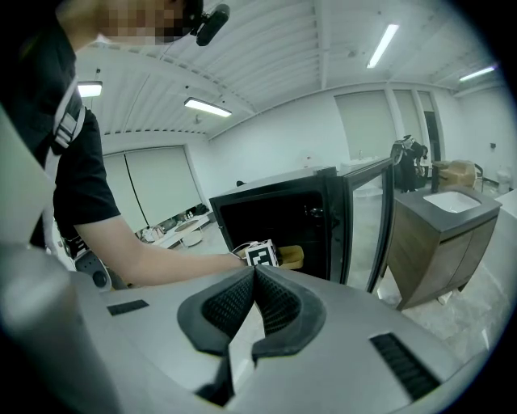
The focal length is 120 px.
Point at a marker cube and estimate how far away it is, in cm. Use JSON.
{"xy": [260, 255], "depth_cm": 27.7}
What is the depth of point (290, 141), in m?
3.21
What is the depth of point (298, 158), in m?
3.26
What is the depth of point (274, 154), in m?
3.50
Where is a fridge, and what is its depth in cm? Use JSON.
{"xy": [275, 222], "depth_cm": 43.4}
